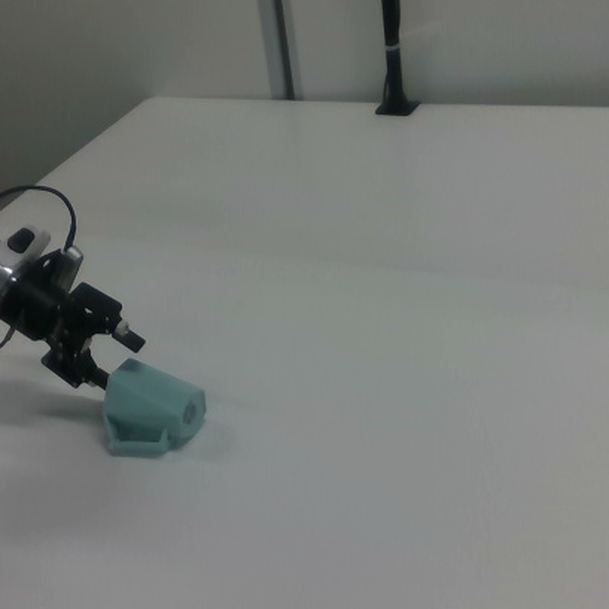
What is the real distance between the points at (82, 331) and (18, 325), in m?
0.080
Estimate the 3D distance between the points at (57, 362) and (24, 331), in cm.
7.4
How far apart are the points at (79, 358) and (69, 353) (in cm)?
1.9
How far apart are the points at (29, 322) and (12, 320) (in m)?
0.024
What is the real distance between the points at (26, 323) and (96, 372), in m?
0.113
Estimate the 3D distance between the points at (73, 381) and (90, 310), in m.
0.129
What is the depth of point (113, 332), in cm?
108.1
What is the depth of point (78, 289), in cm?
107.3
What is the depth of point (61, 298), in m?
1.094
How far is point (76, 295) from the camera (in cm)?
106.5
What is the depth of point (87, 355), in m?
1.146
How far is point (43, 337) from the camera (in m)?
1.131
